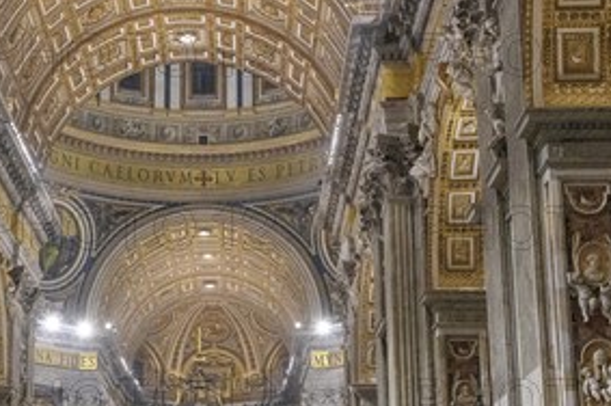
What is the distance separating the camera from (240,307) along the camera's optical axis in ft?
174

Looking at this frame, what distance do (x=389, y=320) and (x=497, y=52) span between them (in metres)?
7.24

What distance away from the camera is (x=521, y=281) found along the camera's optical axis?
12.7 metres

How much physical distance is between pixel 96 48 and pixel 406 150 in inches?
505

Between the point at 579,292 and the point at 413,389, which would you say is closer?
the point at 579,292

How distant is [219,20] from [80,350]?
1548 cm

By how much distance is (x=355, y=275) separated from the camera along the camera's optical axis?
28.3 meters

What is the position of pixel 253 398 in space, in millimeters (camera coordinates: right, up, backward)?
(-2132, -8100, -53135)

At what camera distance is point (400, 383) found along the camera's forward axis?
19675 millimetres

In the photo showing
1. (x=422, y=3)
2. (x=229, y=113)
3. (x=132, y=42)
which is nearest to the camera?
(x=422, y=3)

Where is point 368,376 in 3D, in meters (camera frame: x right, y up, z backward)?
(1.39, -3.86, -28.65)

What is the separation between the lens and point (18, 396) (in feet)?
90.7

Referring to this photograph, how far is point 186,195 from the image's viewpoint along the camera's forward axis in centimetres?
4134

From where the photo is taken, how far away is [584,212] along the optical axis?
12117 millimetres

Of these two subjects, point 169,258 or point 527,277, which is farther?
point 169,258

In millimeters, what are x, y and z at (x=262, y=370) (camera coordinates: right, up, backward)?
(-1798, -7019, -53864)

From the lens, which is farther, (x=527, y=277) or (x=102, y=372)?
(x=102, y=372)

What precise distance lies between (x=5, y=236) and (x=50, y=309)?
15032 millimetres

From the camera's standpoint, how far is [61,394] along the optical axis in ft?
137

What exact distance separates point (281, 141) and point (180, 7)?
10821mm

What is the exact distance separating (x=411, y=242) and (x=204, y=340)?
35.5 meters

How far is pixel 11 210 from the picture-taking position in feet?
90.7

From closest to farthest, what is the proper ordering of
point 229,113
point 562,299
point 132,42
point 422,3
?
point 562,299 < point 422,3 < point 132,42 < point 229,113
